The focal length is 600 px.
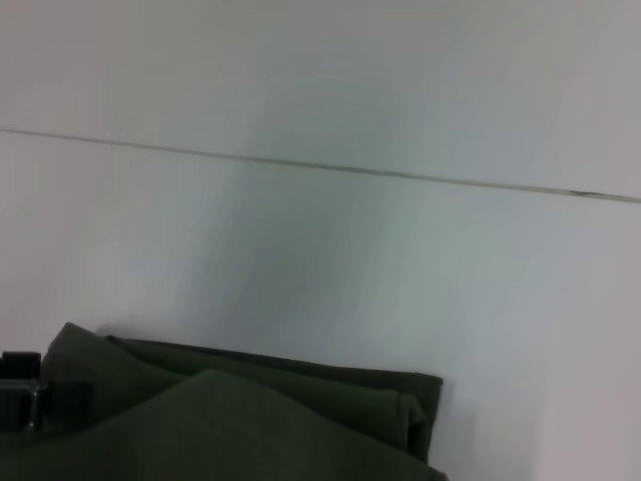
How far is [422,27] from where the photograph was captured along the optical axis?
0.472 meters

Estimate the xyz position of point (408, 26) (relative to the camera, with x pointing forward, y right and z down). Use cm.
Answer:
(47.7, 6.4, -17.0)

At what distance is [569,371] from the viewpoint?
0.294 m

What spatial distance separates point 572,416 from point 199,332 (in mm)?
206

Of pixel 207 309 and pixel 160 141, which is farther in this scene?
pixel 160 141

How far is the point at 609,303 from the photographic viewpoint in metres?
0.308

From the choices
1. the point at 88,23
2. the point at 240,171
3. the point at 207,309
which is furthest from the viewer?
the point at 88,23

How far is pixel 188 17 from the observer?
0.571 m

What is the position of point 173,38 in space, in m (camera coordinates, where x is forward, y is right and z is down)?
(0.557, -0.139, -0.187)

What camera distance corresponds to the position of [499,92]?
0.411 metres

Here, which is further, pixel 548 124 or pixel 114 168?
pixel 114 168

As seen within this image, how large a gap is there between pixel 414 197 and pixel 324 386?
5.21 inches

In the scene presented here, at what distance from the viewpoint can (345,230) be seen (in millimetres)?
378

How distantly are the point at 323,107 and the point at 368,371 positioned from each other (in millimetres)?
214

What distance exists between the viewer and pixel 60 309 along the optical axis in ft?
1.314

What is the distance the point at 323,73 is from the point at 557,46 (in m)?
0.169

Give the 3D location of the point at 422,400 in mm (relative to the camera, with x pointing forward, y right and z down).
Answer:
(302, 47, 78)

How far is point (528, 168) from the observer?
0.369 meters

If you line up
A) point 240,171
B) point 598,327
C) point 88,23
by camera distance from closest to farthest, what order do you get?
point 598,327 < point 240,171 < point 88,23

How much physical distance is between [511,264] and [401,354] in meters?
0.079

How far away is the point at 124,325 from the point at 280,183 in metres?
0.136

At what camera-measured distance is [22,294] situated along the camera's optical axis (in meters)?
0.418
